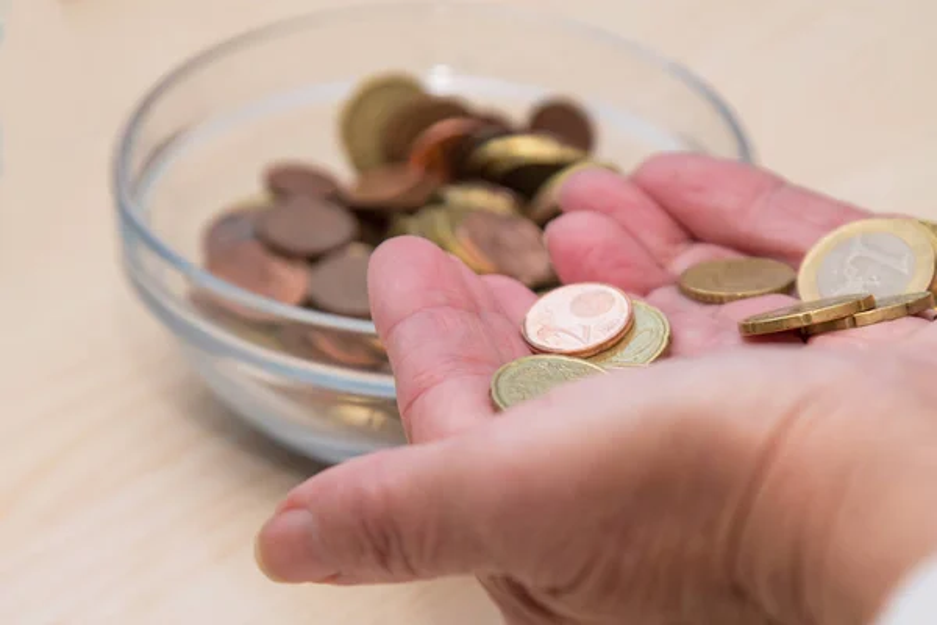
How far is the copper coloured coin seen at (578, 319) located from the point at (105, 352)? No need to be exact.
0.12 meters
Identify the one closer to the camera: the point at (185, 385) or the coin seen at (805, 314).
The coin seen at (805, 314)
Please report the distance between the lens and the copper coloured coin seen at (578, 319). No need to be exact.
0.27 meters
Where along the depth axis is the point at (105, 352), counting from the camera? No need to be exact.
0.35 meters
Is the point at (80, 194) further back in the scene than the point at (570, 227)?
Yes
